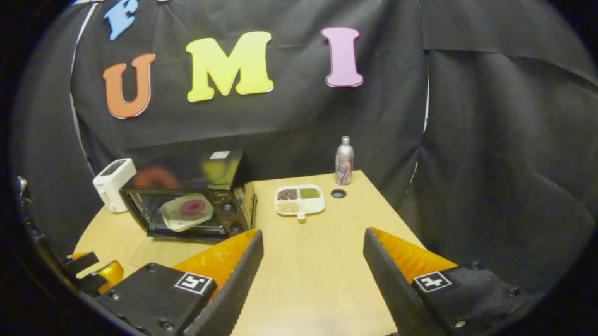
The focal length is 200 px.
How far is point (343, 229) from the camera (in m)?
0.50
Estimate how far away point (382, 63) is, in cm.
76.9
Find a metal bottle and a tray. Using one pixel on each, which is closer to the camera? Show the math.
Metal bottle: pixel (346, 150), depth ≈ 67.9 cm
Tray: pixel (298, 205), depth ≈ 59.7 cm
Comparison: 59.7 < 67.9
Answer: tray
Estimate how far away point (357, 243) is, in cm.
44.7
